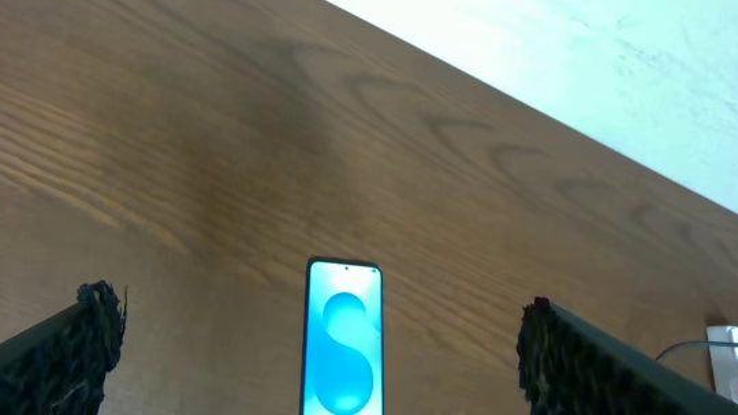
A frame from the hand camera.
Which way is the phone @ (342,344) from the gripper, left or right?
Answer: right
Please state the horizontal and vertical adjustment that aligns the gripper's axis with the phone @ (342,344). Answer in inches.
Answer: right: 0.8 inches, down: 9.6 inches
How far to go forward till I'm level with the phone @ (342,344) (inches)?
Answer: ~8.5 inches
